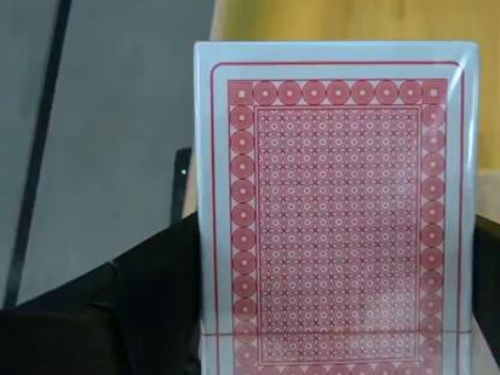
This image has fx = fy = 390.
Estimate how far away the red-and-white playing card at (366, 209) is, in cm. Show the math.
True size ≈ 6.4 cm
Opposite edges: (199, 209), (473, 209)
Apparent size = 473 - 199 = 274 px
Depth = focal length × true size / apparent size = 390 × 6.4 / 274 = 9.1 cm
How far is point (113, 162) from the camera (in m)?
1.524
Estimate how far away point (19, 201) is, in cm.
165.8
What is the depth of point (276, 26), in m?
0.380
